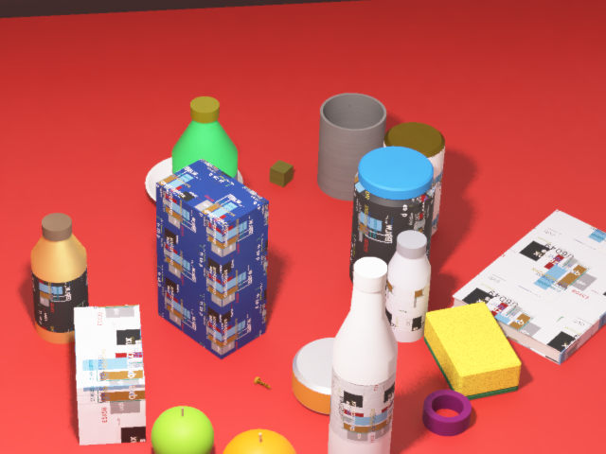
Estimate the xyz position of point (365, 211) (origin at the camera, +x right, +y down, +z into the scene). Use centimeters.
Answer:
(6.5, -1.6, 205.9)

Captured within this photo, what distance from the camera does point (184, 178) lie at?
1.994 metres

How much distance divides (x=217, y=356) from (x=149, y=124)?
42.3 centimetres

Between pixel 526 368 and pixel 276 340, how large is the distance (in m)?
0.259

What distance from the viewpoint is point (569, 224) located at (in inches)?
87.01

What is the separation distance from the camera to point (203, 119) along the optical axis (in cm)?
204.3

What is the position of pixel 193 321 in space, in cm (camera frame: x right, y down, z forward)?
(-11.2, 9.6, 204.7)

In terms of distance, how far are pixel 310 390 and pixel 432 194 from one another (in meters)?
0.249

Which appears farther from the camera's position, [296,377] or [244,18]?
[244,18]

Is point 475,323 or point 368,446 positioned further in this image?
point 475,323

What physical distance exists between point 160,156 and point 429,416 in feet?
1.749

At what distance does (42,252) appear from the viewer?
1.997 metres

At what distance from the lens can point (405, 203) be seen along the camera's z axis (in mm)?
2041

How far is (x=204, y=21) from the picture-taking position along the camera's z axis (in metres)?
2.552

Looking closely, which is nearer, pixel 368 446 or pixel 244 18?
pixel 368 446

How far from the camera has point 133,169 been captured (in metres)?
2.295

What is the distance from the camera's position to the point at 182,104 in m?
2.402
